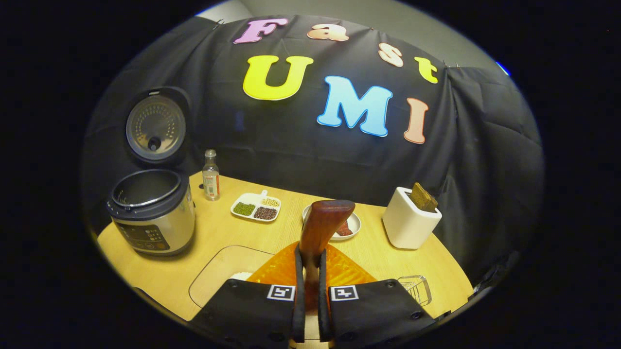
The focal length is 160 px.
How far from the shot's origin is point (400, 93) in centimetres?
66.5

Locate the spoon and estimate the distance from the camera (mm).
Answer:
[322,225], 96 mm

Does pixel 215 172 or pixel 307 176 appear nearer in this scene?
pixel 215 172

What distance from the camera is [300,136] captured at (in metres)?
0.738

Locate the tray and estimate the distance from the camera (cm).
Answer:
(220, 272), 22.8 cm

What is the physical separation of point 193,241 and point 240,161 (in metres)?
0.548

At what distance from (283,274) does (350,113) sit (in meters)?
0.778

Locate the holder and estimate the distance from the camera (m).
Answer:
(409, 218), 0.370 m

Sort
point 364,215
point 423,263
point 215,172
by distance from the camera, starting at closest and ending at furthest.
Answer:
point 423,263
point 215,172
point 364,215

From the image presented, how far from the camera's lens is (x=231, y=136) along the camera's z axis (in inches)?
28.11

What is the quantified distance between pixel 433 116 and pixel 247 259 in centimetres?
118.1

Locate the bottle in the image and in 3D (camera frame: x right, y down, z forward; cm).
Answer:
[211, 176], at (-34.2, 0.7, 46.4)

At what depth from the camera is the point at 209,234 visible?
1.100ft

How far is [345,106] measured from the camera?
694 millimetres

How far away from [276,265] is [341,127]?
73.5cm

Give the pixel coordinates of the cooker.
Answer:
(152, 213)

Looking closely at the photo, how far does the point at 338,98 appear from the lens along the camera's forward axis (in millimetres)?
685

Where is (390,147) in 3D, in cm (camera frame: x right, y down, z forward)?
(42.5, -16.5, 75.1)

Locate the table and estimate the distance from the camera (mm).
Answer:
(378, 252), 376 mm

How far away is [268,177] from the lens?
788 mm

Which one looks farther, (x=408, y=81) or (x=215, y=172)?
(x=408, y=81)

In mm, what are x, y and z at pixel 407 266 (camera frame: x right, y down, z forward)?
(278, 295, 308)

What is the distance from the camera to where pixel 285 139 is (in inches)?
29.14
